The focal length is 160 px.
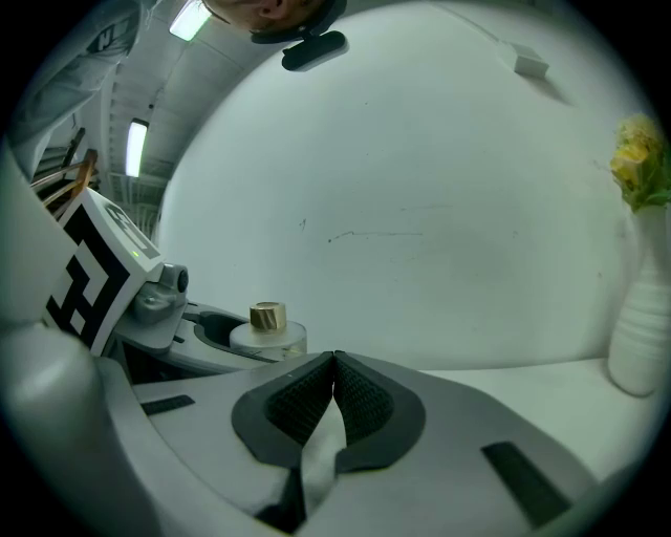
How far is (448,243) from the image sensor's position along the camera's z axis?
16.7 centimetres

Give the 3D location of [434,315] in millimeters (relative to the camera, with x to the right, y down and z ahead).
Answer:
(120, 58, 172)

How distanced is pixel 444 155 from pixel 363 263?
190 mm

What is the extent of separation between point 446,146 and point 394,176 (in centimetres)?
8.9

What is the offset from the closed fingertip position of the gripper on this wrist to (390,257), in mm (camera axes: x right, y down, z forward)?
(78, -66, 94)

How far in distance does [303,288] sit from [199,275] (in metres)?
0.53

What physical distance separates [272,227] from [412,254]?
26.1 centimetres

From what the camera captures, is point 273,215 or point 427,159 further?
point 273,215

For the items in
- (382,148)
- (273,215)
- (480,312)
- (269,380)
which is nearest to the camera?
(269,380)

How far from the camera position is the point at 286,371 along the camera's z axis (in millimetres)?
72

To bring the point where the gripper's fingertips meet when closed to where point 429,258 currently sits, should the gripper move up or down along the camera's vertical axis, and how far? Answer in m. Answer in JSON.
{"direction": "up", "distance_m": 0.064}

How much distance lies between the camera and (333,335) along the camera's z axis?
0.23m

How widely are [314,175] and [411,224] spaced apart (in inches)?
7.36

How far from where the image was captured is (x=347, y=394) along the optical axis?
0.08 metres

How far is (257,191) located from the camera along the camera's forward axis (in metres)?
0.33

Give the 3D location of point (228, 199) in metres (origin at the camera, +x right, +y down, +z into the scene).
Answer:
(-0.322, -0.202, 0.398)

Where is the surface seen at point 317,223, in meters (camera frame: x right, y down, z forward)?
(-0.031, -0.071, 0.252)

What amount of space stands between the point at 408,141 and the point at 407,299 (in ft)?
0.74

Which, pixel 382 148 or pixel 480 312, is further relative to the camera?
pixel 382 148

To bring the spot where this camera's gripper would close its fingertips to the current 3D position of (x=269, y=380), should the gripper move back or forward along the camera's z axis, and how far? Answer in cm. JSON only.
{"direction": "back", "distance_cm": 4.5}

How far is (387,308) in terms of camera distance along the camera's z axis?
20.0cm

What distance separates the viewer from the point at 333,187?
239 millimetres

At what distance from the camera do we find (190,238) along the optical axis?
0.56m

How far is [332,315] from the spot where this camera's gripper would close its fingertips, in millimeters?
132

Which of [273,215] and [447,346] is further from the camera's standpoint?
[273,215]

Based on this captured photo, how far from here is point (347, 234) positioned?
0.748ft

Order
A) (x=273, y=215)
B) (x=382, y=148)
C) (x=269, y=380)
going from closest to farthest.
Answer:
(x=269, y=380) < (x=382, y=148) < (x=273, y=215)
